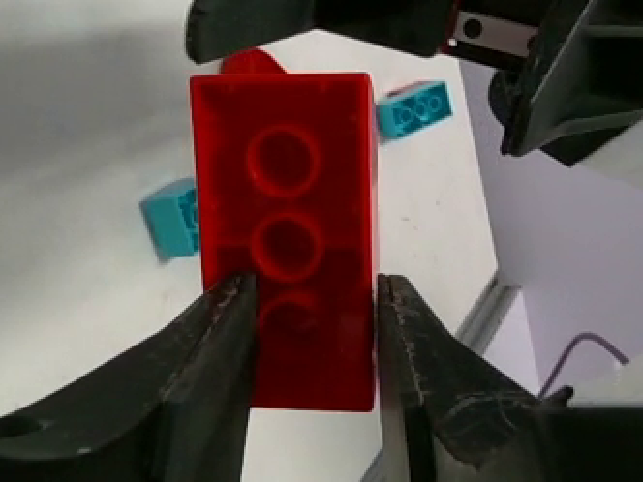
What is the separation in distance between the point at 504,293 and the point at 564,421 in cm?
93.4

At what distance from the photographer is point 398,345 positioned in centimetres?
10.5

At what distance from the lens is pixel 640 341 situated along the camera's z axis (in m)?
0.933

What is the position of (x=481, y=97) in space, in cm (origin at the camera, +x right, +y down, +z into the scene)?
(18.7, -16.8, 87.8)

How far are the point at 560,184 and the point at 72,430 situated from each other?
0.879m

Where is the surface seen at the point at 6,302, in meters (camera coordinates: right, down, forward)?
(-0.127, 0.025, 0.310)

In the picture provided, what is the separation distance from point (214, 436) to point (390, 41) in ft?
0.527

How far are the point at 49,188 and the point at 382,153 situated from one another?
0.352 metres

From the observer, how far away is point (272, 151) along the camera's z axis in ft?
0.450

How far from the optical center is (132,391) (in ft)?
0.288

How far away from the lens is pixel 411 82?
707 mm

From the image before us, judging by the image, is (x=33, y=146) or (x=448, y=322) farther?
(x=448, y=322)

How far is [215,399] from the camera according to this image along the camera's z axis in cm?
10.2

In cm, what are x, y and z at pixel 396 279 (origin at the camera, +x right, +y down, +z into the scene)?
(1.4, 0.7, 13.8)

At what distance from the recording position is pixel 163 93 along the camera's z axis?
15.80 inches

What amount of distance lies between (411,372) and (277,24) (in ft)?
0.452

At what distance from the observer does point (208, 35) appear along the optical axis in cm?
17.3

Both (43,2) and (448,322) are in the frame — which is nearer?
(43,2)

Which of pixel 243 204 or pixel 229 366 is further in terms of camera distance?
pixel 243 204

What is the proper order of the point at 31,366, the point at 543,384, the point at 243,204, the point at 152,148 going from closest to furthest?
the point at 243,204
the point at 31,366
the point at 152,148
the point at 543,384

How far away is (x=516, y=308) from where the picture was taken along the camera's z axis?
938 mm

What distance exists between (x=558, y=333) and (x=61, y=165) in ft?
2.545

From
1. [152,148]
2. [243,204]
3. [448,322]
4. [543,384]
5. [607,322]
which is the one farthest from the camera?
[543,384]
